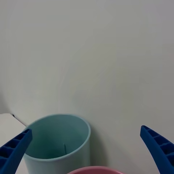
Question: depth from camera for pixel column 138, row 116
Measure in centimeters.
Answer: About 27.7 cm.

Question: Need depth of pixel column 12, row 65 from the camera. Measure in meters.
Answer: It's roughly 0.619 m from the lens.

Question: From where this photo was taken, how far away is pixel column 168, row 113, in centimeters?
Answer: Looks like 23.8 cm.

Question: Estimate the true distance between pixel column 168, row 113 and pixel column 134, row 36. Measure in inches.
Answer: It's about 5.6 in.

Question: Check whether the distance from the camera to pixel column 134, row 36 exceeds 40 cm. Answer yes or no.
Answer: no

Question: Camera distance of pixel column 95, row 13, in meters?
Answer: Maybe 0.273 m.

